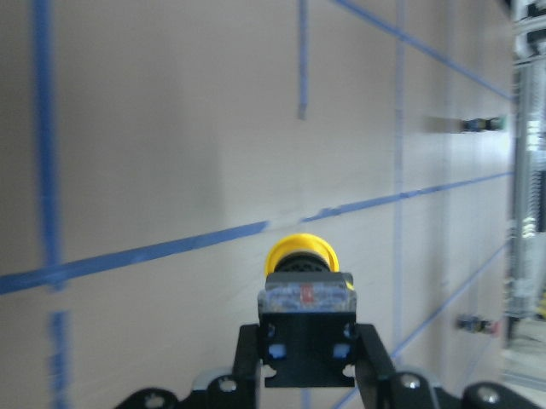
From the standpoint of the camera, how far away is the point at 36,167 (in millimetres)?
225

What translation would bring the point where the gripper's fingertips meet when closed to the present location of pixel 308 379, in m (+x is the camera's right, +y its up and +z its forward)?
(0.001, -0.011, -0.005)

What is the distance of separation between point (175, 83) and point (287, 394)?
345 millimetres

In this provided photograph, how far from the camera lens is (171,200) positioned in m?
0.31

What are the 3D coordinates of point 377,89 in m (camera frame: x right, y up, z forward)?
(0.144, 0.165, 0.556)

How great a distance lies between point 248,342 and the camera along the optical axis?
14.1cm

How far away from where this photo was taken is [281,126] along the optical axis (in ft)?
1.43

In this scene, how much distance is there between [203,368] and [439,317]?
558mm

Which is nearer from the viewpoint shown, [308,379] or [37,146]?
[308,379]

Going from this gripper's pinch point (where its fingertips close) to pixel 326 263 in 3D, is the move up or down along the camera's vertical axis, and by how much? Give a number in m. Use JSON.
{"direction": "up", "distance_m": 0.027}

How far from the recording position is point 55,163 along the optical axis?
23.5cm

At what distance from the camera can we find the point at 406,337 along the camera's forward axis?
0.66 metres

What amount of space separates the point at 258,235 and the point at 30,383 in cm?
22.9

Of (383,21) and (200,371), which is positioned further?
(383,21)

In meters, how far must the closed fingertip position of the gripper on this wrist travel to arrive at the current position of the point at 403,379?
0.05

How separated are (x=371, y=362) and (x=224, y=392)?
0.158ft

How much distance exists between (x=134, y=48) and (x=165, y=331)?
0.21 m

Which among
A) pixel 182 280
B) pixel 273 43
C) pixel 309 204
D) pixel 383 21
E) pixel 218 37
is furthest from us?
pixel 383 21

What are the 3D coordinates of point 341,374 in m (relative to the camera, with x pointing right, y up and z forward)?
(0.026, -0.065, 0.153)

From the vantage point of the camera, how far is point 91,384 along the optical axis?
0.837 feet

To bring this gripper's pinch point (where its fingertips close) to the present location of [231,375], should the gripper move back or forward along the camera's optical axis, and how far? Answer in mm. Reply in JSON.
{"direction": "back", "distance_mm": 44}

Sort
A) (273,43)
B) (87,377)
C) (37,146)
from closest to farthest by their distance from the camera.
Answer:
(37,146), (87,377), (273,43)

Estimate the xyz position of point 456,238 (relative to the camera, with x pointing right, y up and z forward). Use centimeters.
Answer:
(37.2, -6.6, 81.1)

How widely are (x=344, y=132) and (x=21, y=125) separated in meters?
0.38

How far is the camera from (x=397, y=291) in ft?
2.07

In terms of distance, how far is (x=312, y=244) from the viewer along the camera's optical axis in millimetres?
222
